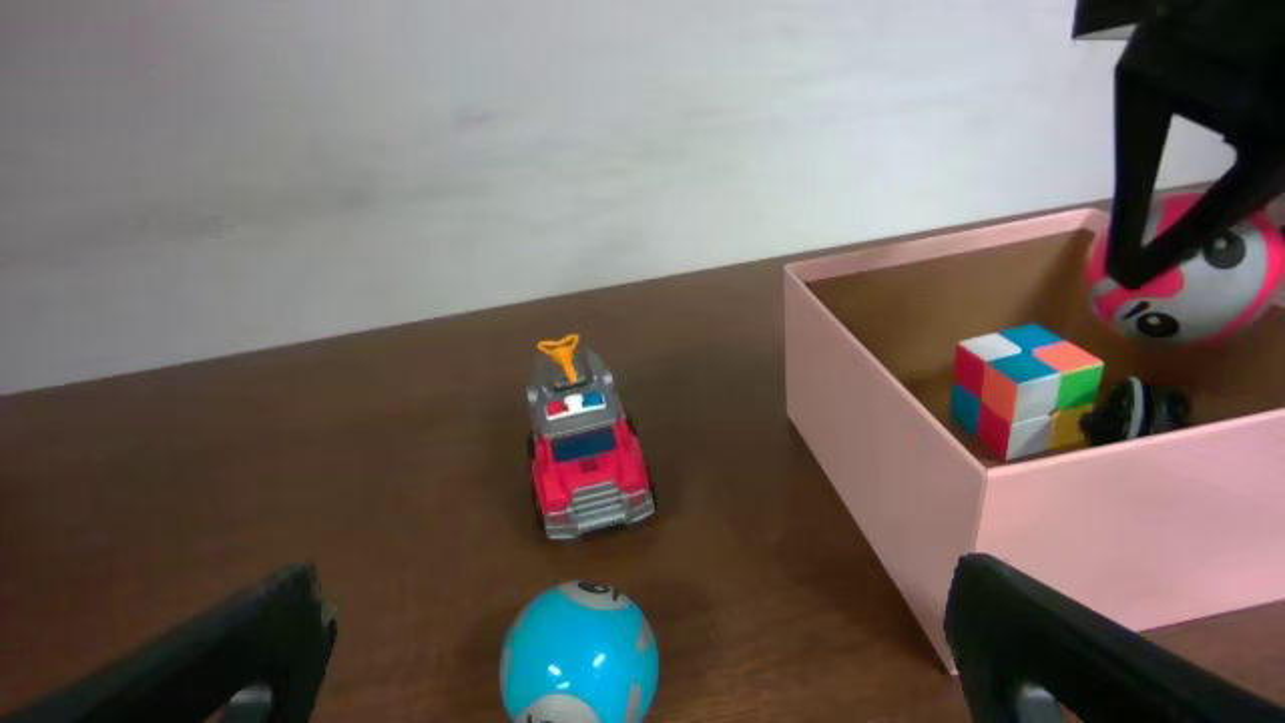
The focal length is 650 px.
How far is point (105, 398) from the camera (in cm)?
57.1
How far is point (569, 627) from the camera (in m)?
0.23
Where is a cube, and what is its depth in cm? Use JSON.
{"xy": [1029, 378], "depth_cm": 32.9}
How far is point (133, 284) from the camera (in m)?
0.58
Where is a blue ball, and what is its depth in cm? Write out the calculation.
Location: (583, 655)
Edge pixels: (502, 651), (657, 651)
Size in the image = 657 - 502 = 155 px
Real size ≈ 5.7 cm
Depth = focal length × real size / size in the image = 650 × 5.7 / 155 = 23.9 cm
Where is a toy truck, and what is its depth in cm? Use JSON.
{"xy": [595, 495], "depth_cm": 32.7}
